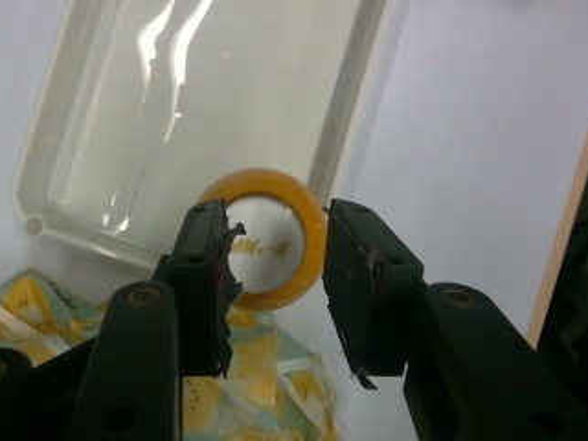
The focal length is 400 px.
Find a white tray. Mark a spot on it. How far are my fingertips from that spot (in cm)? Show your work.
Where the fingertips would meet: at (274, 247), depth ≈ 11.4 cm
White tray: at (201, 89), depth ≈ 29.1 cm
Forward = object depth - fingertip depth = 29.1 - 11.4 = 17.7 cm
Right of the fingertips ≈ -3.8 cm
Down from the fingertips ≈ -10.4 cm
Distance = √(forward² + right² + down²) = √(17.7² + (-3.8)² + (-10.4)²) = 20.9 cm
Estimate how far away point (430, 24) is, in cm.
28.4
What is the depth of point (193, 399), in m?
0.217
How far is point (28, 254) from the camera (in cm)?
30.2
